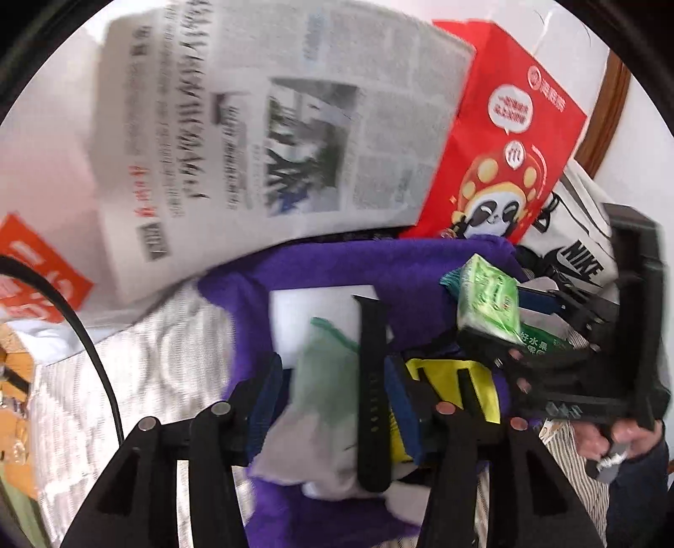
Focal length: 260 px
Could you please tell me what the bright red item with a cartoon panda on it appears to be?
It appears to be a red paper bag printed with a cartoon panda and Chinese text.

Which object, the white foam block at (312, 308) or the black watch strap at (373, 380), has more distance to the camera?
The white foam block.

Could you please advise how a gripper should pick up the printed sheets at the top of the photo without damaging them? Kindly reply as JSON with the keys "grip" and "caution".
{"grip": "pinch several layers together gently near an edge", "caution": "lift slowly, as thin paper tears and creases easily"}

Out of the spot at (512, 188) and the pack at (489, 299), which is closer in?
The pack at (489, 299).

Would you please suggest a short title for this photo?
Assorted items on a bed

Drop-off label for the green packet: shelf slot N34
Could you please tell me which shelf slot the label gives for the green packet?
The label gives shelf slot N34 for the green packet.

